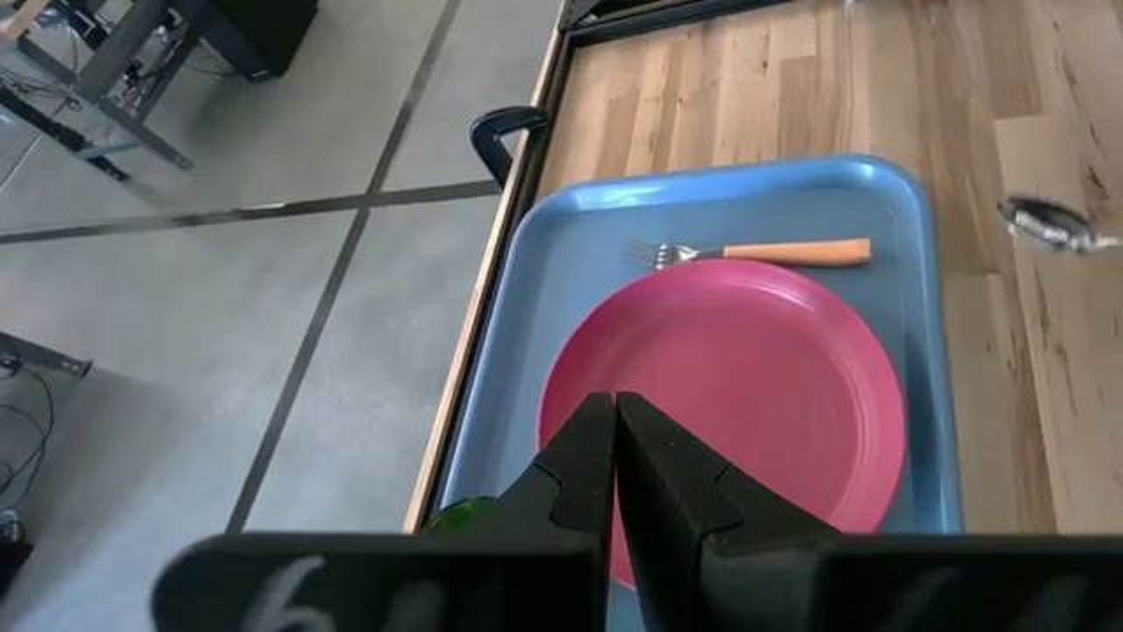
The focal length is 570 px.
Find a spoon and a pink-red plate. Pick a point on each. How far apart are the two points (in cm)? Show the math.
Spoon: at (1043, 220), depth ≈ 40.2 cm
Pink-red plate: at (723, 336), depth ≈ 44.8 cm
Difference across the image ≈ 23.2 cm
Depth difference = 44.8 - 40.2 = 4.6 cm
Total distance = √(difference across the image² + depth difference²) = √(23.2² + 4.6²) = 23.7 cm
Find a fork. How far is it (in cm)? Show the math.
Position in the image: (836, 253)
Edge pixels: (623, 254), (869, 254)
Span in the image = 869 - 623 = 246 px
True span ≈ 20.3 cm
Depth = focal length × true span / span in the image = 570 × 20.3 / 246 = 47.0 cm
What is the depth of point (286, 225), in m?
2.41
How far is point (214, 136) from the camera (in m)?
3.11
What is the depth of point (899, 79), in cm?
50.8
